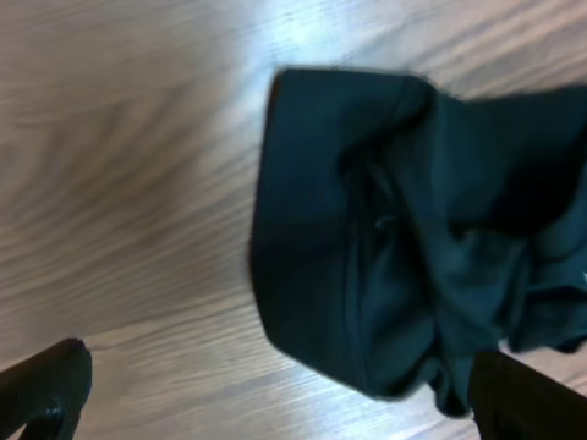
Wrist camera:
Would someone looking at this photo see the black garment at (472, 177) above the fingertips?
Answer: yes
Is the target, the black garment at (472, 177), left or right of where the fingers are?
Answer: right
